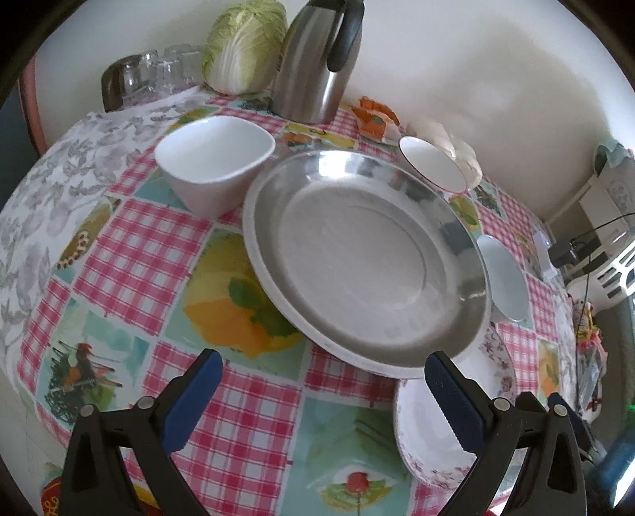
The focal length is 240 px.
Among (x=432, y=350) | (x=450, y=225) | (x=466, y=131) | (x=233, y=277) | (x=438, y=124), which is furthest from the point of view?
(x=466, y=131)

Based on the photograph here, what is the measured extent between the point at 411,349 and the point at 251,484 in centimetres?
16.5

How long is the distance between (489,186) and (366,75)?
39.0cm

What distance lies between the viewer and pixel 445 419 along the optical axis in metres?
0.187

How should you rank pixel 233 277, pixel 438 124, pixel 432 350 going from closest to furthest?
pixel 432 350 → pixel 233 277 → pixel 438 124

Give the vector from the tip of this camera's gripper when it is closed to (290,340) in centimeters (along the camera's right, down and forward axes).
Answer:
(-2.5, 1.4, 6.2)

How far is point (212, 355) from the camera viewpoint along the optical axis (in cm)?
9.1

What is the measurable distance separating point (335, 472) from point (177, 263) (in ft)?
0.731

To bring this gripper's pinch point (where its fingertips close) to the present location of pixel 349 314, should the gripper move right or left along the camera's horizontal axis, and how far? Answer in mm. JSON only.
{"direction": "right", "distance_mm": 21}

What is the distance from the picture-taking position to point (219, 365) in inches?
3.77

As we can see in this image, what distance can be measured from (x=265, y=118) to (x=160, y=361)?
375 mm

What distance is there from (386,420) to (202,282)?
200mm

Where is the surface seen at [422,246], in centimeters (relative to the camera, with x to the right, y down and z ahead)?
(10.6, -3.5, 24.2)

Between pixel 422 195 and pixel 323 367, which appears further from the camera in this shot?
pixel 422 195

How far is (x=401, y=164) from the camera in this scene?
26.9cm

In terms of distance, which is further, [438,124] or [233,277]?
[438,124]

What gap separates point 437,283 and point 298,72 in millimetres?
362

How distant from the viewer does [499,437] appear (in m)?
0.045

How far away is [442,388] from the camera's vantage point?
0.083 metres

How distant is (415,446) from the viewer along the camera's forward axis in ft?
0.549

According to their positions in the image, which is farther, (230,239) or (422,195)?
(422,195)

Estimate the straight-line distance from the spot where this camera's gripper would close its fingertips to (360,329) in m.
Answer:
0.057

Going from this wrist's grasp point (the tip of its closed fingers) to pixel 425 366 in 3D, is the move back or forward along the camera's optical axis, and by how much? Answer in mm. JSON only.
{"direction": "back", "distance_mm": 32}

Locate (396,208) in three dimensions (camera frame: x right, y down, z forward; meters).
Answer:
(0.083, -0.079, 0.254)

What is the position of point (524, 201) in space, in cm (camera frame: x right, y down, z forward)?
(63.9, -24.8, 54.1)

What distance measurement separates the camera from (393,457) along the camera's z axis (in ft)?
0.541

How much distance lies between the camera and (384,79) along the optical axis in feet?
1.298
